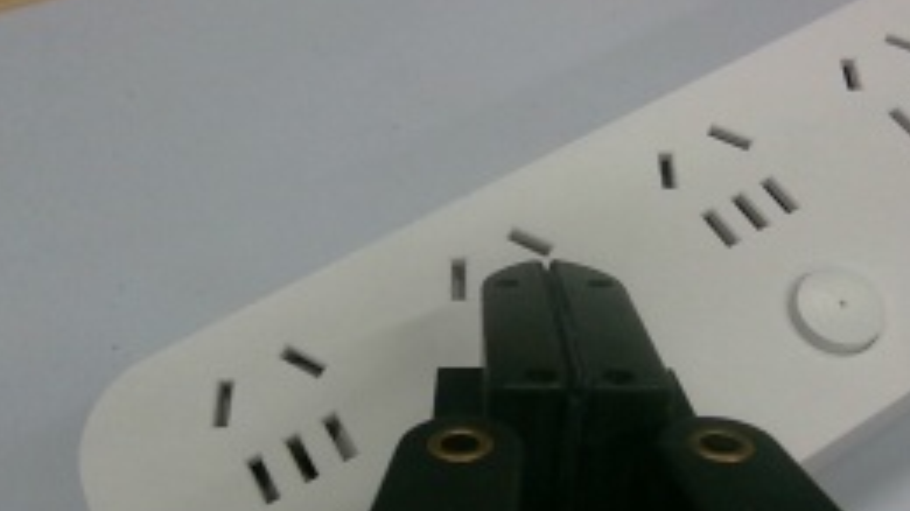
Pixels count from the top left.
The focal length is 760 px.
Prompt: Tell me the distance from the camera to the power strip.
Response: 0.128 m

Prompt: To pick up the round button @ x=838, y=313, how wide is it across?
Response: 0.014 m

